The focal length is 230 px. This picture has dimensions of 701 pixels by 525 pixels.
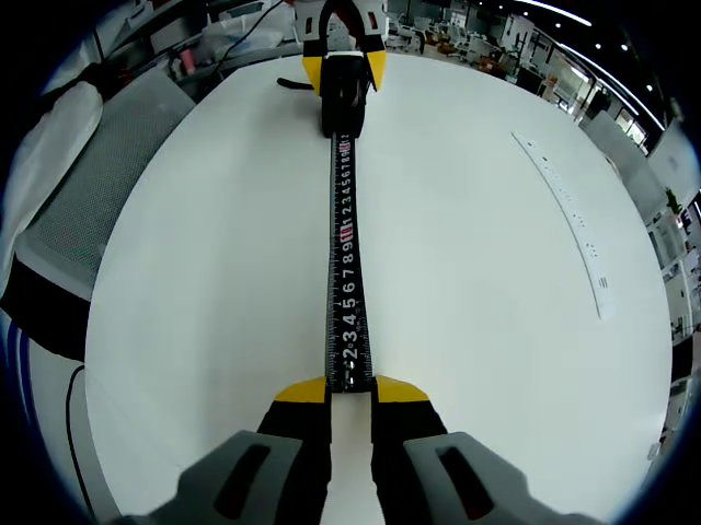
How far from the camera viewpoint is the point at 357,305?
13.2 cm

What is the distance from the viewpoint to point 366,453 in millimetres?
109

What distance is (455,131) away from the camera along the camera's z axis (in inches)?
9.45

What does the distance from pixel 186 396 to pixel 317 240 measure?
155 mm

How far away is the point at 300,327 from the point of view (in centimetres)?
14.1

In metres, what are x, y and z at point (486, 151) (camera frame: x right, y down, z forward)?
(0.165, -0.148, 0.228)

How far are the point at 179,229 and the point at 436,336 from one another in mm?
237

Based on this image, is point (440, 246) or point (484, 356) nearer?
point (484, 356)

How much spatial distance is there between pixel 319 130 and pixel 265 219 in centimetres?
13.2

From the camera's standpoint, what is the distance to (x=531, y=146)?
25.4 cm

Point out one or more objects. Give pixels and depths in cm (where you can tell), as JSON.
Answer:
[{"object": "black tape measure case", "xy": [347, 90], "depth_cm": 16.7}, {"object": "white power strip", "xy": [570, 213]}]

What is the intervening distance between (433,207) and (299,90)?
30.4 cm

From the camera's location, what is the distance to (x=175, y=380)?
119mm

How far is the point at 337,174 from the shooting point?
0.183 metres

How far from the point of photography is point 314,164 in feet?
0.660

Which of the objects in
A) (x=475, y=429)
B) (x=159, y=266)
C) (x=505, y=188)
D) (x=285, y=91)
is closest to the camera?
(x=475, y=429)

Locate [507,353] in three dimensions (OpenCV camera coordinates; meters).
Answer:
(0.111, 0.061, 0.134)

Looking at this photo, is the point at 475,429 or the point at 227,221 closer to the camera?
the point at 475,429
